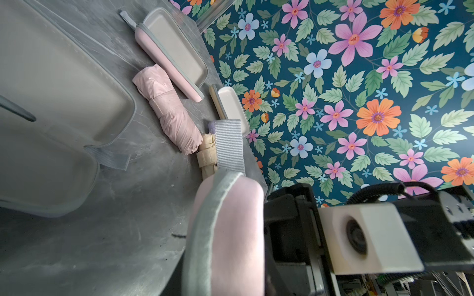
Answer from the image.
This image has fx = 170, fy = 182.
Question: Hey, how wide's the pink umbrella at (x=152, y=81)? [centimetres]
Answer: 5.0

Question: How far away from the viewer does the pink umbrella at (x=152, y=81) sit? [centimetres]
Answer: 27.9

